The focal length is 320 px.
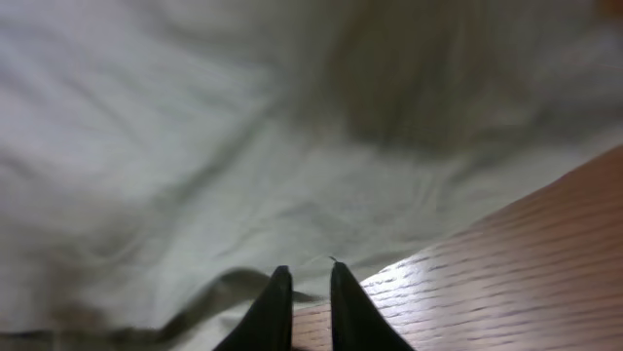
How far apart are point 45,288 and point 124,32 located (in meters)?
0.22

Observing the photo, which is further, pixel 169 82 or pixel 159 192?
pixel 159 192

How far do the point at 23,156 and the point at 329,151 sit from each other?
20.6 centimetres

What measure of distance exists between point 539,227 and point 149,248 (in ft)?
0.69

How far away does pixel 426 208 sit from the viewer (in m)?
0.14

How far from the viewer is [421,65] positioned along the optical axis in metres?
0.12

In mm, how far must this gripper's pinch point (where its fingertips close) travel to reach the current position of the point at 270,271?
87

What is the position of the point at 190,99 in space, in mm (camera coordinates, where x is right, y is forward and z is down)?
(-59, 158, -37)

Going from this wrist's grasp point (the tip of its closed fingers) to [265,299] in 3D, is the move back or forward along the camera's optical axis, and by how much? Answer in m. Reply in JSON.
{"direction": "back", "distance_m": 0.024}

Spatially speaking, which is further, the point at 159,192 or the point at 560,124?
the point at 159,192

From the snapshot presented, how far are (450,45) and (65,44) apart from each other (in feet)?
0.63

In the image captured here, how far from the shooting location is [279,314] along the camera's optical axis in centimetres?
6.5

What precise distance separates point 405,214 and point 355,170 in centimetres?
3.0

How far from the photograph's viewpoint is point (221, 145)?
0.16m

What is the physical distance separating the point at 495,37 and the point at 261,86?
0.10m

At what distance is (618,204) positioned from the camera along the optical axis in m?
0.12

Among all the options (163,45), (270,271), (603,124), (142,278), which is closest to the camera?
(603,124)

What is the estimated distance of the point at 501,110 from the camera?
0.12 meters

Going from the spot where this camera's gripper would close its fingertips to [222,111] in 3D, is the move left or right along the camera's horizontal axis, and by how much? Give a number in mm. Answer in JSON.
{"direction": "left", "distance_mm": 42}

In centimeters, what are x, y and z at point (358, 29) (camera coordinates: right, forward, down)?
(2.0, 12.6, -5.8)

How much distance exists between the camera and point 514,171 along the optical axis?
0.413ft

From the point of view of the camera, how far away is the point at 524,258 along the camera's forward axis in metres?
0.14

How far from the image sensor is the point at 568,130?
0.12 metres

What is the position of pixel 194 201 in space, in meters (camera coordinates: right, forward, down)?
(-0.064, 0.177, 0.015)

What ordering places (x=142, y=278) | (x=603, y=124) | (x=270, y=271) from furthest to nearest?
(x=142, y=278), (x=270, y=271), (x=603, y=124)

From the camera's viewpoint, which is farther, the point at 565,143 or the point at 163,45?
the point at 163,45

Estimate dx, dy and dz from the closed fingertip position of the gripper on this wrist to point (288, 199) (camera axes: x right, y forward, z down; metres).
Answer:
(-0.010, 0.064, -0.022)
